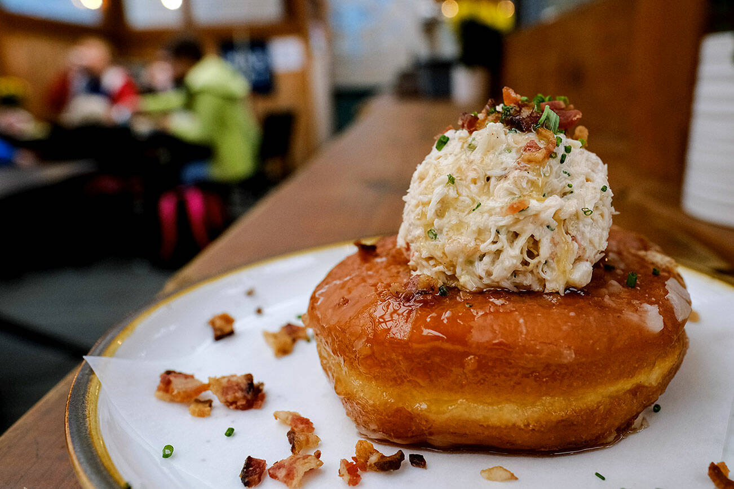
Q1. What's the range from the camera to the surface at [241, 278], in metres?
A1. 1.43 meters

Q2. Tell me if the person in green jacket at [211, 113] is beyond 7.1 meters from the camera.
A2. no

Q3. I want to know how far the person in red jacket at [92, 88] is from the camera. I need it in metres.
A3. 4.68 meters

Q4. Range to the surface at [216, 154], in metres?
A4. 3.60 meters

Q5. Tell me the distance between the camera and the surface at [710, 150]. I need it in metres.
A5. 1.59 meters

